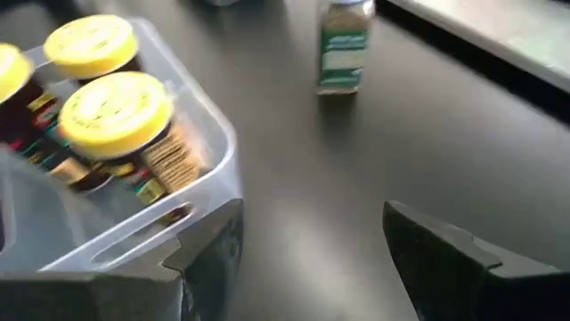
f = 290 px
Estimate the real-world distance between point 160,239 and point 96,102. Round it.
9 centimeters
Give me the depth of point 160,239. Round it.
18 centimeters
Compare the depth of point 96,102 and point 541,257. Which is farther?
Point 541,257
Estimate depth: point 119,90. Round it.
15 centimeters
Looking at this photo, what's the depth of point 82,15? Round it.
42 centimeters
